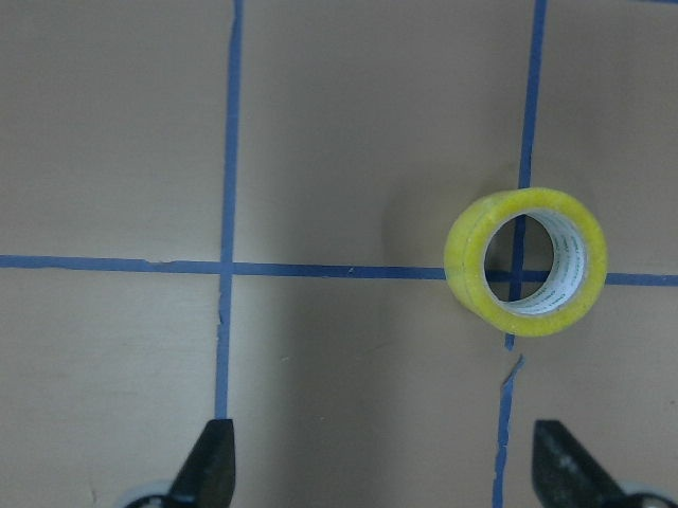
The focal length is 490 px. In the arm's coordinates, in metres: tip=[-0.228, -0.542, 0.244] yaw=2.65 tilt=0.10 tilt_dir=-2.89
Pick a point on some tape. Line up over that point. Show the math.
Tape: pixel (575, 280)
Where the gripper would land: (337, 311)
Offset right in the picture ≈ 0.180 m
Offset up in the picture ≈ 0.024 m
Picture right, in the arm's axes = (cos(yaw), sin(yaw)) = (cos(2.65), sin(2.65)) = (-0.882, 0.472)
Picture up, in the arm's axes = (-sin(yaw), cos(yaw)) = (-0.472, -0.882)
Move = offset right × picture right + offset up × picture up = 0.180 × (-0.882, 0.472) + 0.024 × (-0.472, -0.882) = (-0.170, 0.064) m
Goal = tip + move = (-0.228, -0.542) + (-0.170, 0.064) = (-0.398, -0.478) m
Length of the move = √((-0.170)² + 0.064²) = 0.182 m
Lined up to begin with (within 0.02 m)? 0.182 ≥ 0.02, so no
